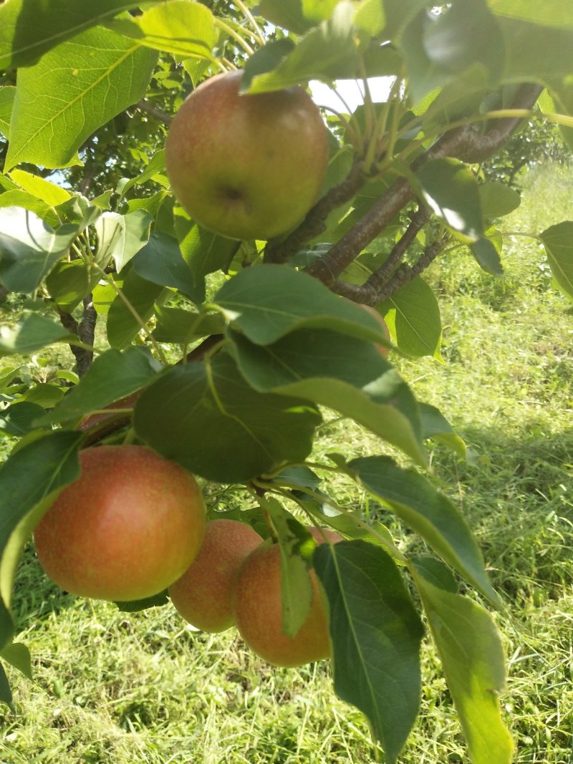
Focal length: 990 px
Operator: Estimate the red blushed pear at (x=122, y=525)'s real width, not how big it looks in the image. Tell me briefly.
Robot: It measures about 71mm.
Operator: how wide the twig at (x=316, y=217) is? Tell me briefly.
Robot: 11mm wide.
Operator: How wide is the brown branch at (x=402, y=190), so I know how far to open the claw? Tell me briefly.
Robot: Somewhere near 16mm.
Operator: nearer the camera? the green leaf at (x=336, y=381) or the brown branch at (x=402, y=190)
Tell me briefly.
Robot: The green leaf is closer.
